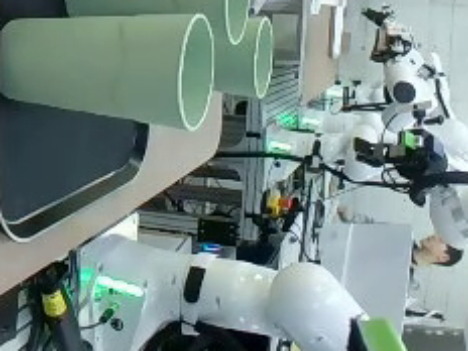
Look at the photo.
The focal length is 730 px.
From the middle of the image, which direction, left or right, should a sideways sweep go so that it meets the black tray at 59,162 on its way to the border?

left

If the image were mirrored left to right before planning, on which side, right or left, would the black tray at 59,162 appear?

right

